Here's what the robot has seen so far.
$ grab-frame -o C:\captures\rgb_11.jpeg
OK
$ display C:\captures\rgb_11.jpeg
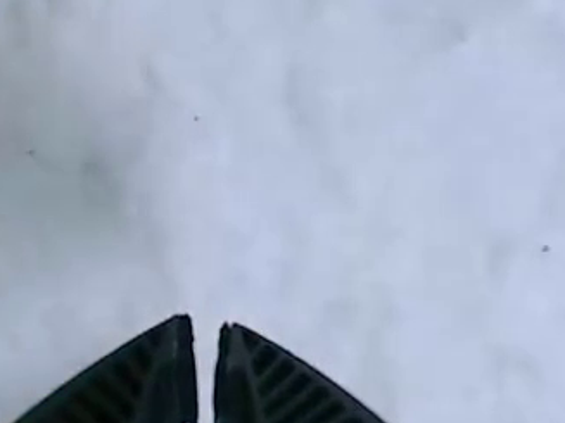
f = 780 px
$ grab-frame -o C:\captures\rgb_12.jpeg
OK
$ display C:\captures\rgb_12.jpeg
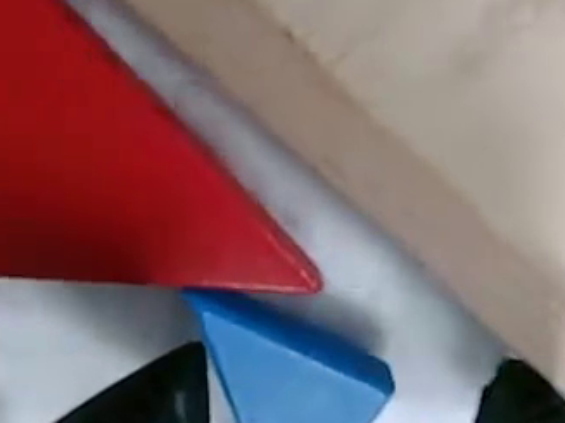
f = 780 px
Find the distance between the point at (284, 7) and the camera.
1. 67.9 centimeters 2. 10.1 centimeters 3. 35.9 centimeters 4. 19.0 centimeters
2
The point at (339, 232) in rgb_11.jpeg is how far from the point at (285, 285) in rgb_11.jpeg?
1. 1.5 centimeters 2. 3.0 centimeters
1
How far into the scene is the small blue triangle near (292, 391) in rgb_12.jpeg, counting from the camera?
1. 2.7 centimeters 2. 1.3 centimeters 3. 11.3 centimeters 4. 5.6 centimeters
3
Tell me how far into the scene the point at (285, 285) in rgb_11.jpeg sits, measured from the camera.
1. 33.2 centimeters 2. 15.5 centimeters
2
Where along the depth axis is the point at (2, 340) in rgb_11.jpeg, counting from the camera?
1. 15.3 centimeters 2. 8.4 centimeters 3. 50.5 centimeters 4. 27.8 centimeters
1
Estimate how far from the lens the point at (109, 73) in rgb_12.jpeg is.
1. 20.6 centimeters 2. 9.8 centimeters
2
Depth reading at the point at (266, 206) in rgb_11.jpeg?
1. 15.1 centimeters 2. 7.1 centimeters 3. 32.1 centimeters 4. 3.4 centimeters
1
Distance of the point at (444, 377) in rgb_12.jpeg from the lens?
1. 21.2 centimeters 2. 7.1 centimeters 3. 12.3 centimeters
3
